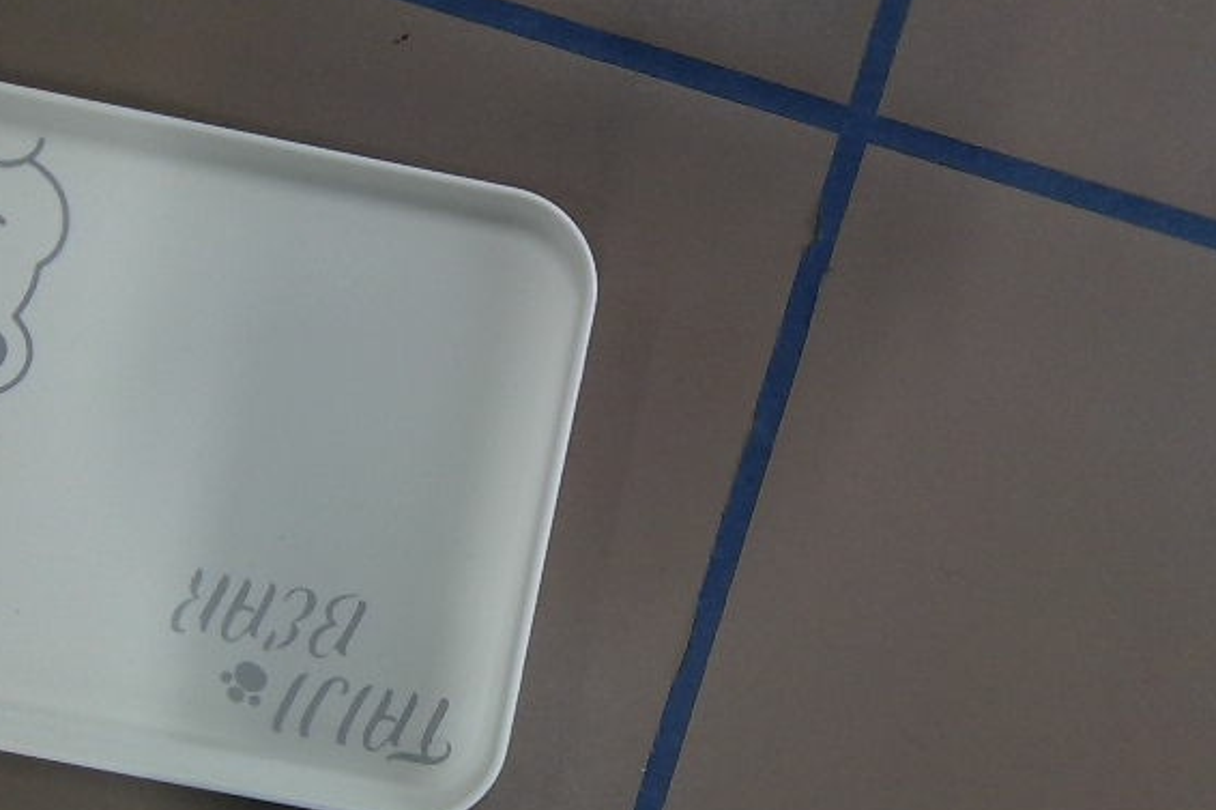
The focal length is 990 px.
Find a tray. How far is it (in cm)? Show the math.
Location: (248, 383)
Edge pixels: (141, 774), (264, 139)
Size in pixels = √((264 − 141)² + (774 − 139)²) = 647 px
Actual size ≈ 22.5 cm
Distance from the camera = focal length × actual size / size in pixels = 990 × 22.5 / 647 = 34.4 cm
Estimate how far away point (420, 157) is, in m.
0.343
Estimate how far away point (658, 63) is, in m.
0.343
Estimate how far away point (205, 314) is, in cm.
34.4
